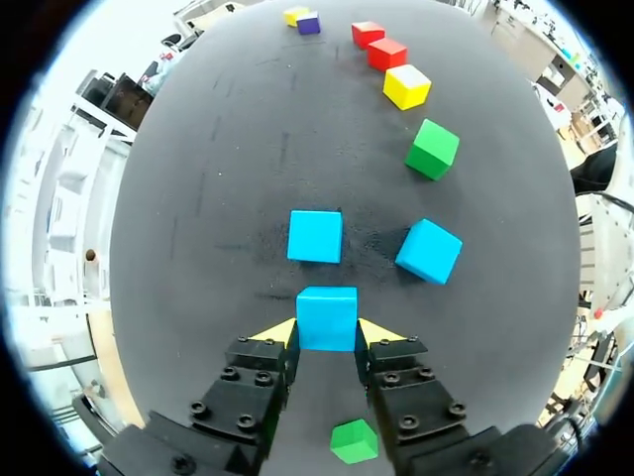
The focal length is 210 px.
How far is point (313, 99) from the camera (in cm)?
16.9
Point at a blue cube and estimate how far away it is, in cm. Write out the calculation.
Location: (326, 314)
Endpoints: (296, 319), (357, 319)
Apparent span = 357 − 296 = 61 px
Actual span ≈ 3.0 cm
Distance from the camera = focal length × actual span / apparent span = 210 × 3.0 / 61 = 10.3 cm
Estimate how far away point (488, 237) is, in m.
0.137
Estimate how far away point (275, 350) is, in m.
0.072
